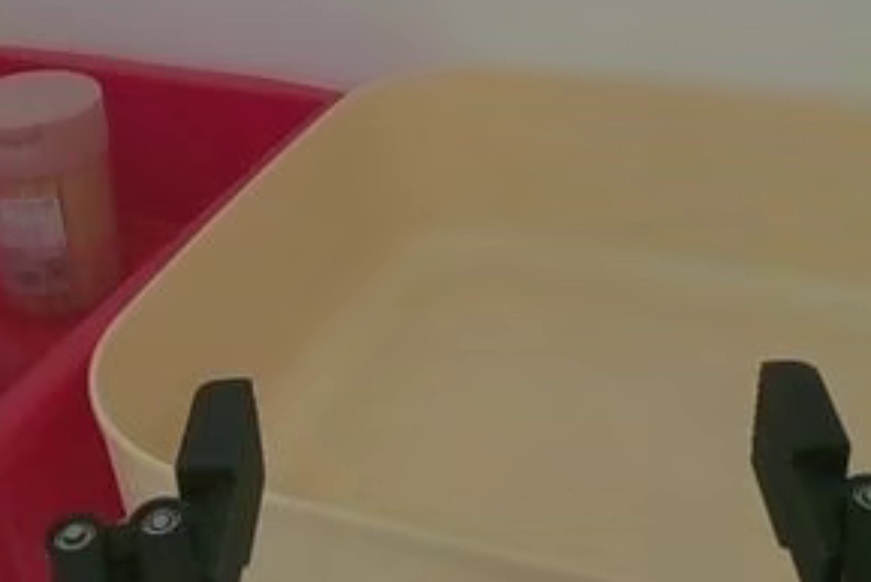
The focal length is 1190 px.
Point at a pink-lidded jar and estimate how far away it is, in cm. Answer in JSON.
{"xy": [37, 122], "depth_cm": 40.4}
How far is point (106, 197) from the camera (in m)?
0.433
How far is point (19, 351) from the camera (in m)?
0.421
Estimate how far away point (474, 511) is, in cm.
35.6
